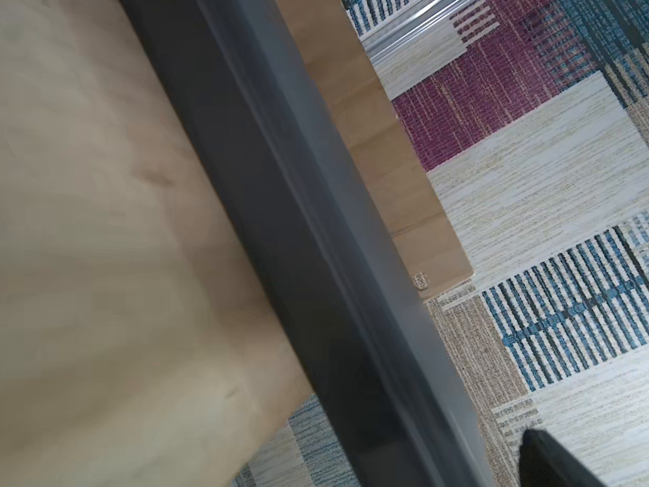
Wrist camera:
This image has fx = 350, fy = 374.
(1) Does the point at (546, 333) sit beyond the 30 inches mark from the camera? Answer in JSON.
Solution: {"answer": false}
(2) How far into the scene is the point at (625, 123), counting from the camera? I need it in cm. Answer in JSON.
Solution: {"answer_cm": 47.4}
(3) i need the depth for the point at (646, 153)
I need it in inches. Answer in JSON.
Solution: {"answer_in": 18.3}
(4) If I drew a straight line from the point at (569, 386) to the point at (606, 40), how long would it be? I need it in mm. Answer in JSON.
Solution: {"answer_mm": 487}
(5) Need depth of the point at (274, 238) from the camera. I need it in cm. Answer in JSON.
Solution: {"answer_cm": 8.5}
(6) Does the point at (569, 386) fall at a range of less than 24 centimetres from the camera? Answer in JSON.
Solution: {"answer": false}
